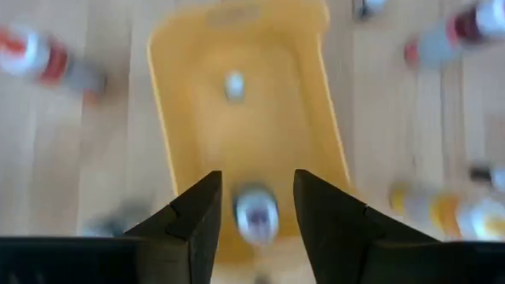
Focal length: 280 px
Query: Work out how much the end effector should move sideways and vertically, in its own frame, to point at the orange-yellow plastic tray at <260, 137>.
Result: right: 1.5cm / down: 4.5cm
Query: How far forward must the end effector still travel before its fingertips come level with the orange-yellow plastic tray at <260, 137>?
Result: 16.8cm
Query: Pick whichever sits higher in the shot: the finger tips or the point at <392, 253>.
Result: the finger tips
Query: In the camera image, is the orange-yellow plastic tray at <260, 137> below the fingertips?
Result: no
